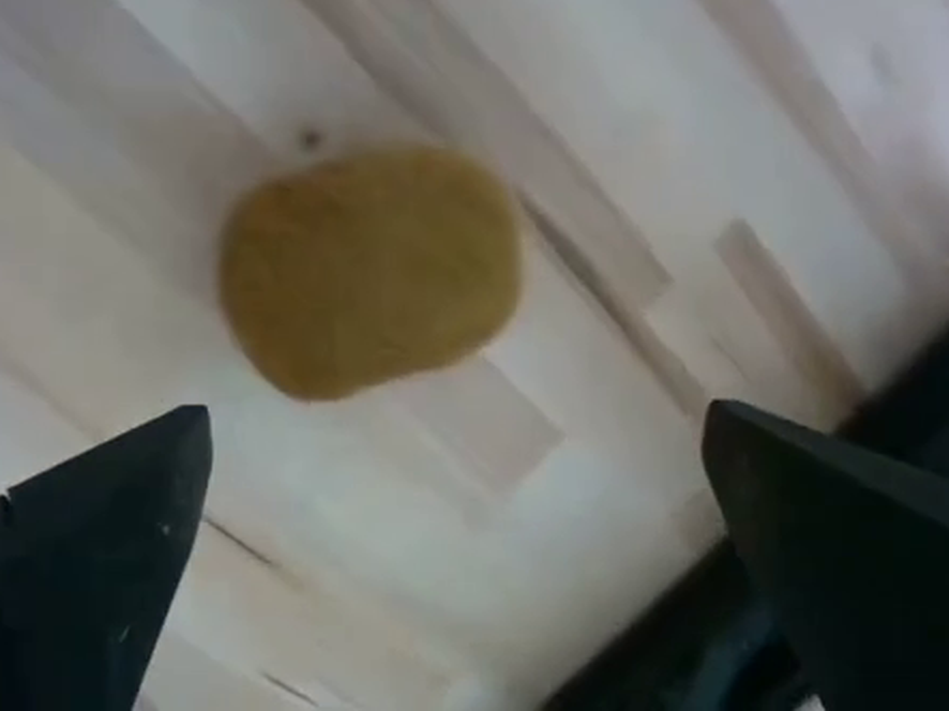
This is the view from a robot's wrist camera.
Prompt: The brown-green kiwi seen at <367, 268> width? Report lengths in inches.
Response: 2.7

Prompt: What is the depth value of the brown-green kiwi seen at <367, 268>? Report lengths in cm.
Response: 14.6

